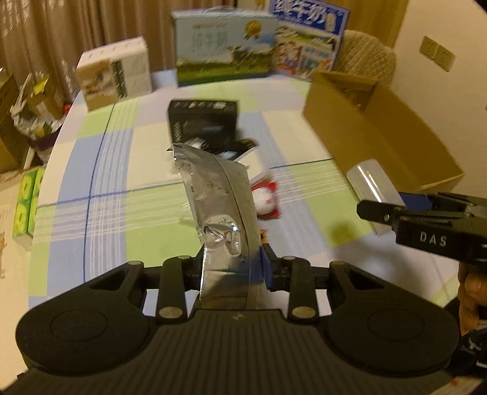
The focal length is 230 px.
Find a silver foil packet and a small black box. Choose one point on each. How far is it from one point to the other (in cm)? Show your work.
Silver foil packet: at (236, 244), depth ≈ 12.1 cm
Small black box: at (210, 121), depth ≈ 38.9 cm
Difference in the image plane ≈ 16.3 cm
Depth difference = 38.9 − 12.1 = 26.8 cm
Straight-line distance = √(difference in the image plane² + depth difference²) = √(16.3² + 26.8²) = 31.4 cm
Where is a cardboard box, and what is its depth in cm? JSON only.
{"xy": [359, 119], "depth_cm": 33.5}
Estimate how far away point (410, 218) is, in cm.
12.6
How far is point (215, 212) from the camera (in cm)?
12.7
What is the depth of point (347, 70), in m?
0.715
